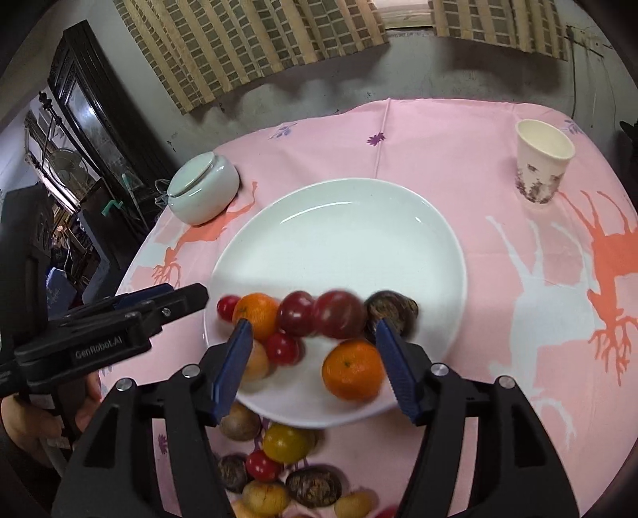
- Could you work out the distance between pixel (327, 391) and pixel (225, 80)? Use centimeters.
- Approx. 105.2 centimetres
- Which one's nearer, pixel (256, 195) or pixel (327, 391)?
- Pixel (327, 391)
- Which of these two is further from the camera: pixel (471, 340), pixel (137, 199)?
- Pixel (137, 199)
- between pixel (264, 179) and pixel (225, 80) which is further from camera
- Pixel (225, 80)
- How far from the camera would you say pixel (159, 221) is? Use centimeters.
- Approx. 45.6 centimetres
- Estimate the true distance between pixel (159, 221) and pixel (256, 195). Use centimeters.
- Approx. 26.9 centimetres
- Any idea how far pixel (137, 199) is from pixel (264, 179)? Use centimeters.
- Approx. 140.7 centimetres
